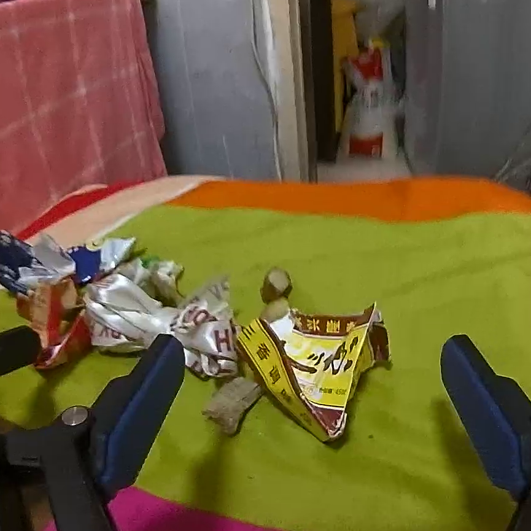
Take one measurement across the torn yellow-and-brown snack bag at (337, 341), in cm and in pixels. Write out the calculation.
Real size: about 5.6 cm
Edges: (272, 397), (377, 308)
Size in pixels = sqrt((377 - 272)^2 + (397 - 308)^2) = 138 px
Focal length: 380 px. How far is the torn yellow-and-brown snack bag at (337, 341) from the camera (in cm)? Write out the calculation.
Depth = focal length * real size / size in pixels = 380 * 5.6 / 138 = 15.4 cm
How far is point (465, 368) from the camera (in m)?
0.094
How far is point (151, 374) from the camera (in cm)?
8.9
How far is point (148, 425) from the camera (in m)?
0.081
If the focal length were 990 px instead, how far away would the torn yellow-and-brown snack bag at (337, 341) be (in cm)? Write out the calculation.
Depth = focal length * real size / size in pixels = 990 * 5.6 / 138 = 40.2 cm
